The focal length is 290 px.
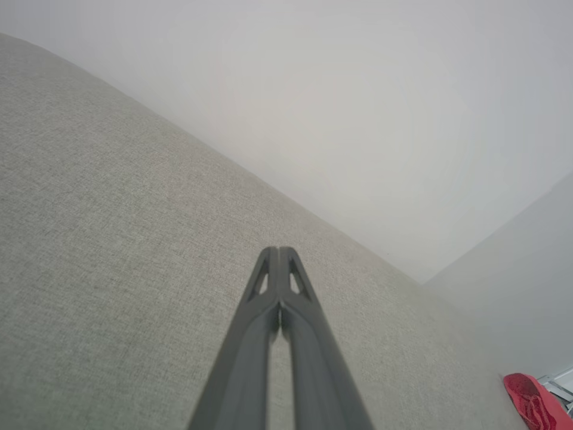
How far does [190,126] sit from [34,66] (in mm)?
263

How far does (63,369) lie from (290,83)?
20.47 inches

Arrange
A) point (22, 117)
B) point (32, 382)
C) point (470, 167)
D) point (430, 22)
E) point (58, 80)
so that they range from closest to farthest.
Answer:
point (32, 382)
point (22, 117)
point (58, 80)
point (430, 22)
point (470, 167)

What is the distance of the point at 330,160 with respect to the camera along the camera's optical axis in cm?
62.1

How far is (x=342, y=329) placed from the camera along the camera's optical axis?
295mm

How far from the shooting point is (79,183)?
236mm

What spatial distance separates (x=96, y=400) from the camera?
0.151 meters

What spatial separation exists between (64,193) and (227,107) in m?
0.388

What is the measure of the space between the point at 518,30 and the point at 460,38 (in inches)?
4.04

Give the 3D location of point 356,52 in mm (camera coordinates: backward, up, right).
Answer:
(-505, 287, 124)

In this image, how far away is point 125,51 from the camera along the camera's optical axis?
49.7 cm

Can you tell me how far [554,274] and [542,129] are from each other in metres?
0.431

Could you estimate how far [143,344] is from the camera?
181mm

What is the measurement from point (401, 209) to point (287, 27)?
0.458m

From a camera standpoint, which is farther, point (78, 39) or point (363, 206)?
point (363, 206)

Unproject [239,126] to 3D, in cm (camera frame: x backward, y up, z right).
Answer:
(-57.4, 17.6, -9.1)

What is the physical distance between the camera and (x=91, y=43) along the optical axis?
0.486 meters

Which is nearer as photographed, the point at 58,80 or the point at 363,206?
the point at 58,80

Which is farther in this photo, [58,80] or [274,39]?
[274,39]

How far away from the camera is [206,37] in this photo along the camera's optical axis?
49.2 cm

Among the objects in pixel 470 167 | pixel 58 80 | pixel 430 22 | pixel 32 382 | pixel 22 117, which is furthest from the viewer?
pixel 470 167

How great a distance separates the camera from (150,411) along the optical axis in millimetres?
162

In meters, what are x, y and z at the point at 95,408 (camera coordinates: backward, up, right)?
(-0.149, -0.100, -0.098)
